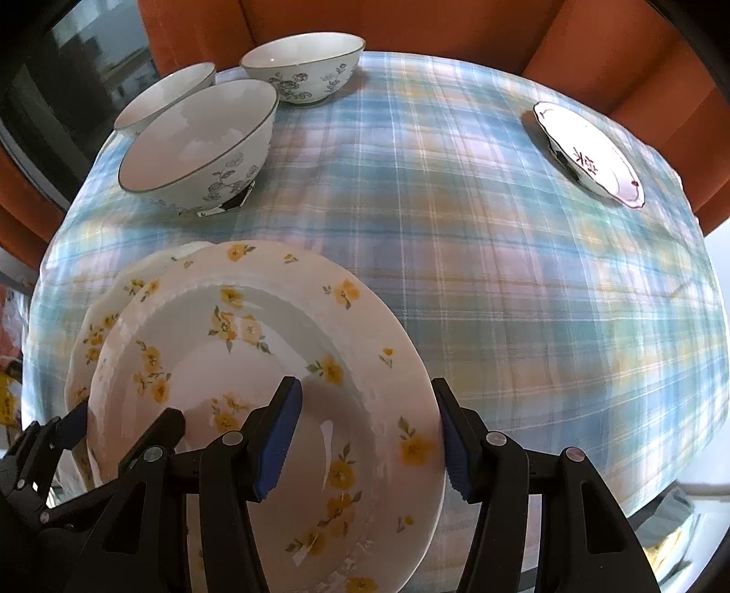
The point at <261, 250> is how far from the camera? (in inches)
4.8 in
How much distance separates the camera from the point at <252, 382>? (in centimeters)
12.7 cm
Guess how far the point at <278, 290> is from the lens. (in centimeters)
11.5 cm
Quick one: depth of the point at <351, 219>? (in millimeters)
185 mm
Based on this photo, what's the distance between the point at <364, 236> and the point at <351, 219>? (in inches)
0.7 in
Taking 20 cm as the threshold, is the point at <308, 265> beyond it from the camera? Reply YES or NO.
NO
